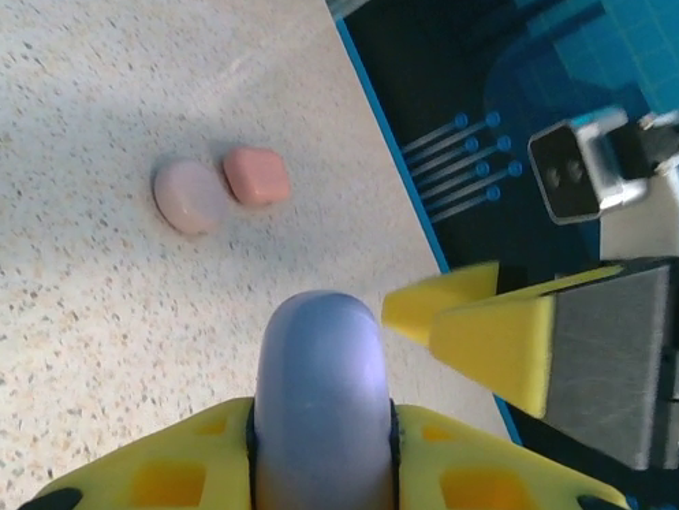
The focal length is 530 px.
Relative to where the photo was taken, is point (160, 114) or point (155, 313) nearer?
point (155, 313)

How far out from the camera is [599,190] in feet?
0.71

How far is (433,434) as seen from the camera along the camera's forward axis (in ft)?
0.26

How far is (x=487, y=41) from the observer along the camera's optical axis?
714 millimetres

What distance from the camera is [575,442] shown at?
70.4cm

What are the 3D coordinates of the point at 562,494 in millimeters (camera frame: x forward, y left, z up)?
(64, -26, -28)

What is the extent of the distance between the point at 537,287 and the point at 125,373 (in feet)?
0.63

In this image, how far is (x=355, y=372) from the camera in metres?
0.07

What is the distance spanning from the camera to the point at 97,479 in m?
0.07

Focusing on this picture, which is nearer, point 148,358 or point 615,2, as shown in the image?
point 148,358

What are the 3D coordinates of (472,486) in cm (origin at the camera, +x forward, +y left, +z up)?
(7.0, -1.7, -3.0)

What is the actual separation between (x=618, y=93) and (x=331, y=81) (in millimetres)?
350

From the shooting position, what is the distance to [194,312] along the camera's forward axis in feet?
1.01

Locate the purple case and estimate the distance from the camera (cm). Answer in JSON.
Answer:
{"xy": [320, 390], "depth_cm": 7.2}

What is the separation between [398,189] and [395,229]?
0.08m

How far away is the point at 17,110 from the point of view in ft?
0.84

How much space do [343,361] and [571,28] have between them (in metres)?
0.72
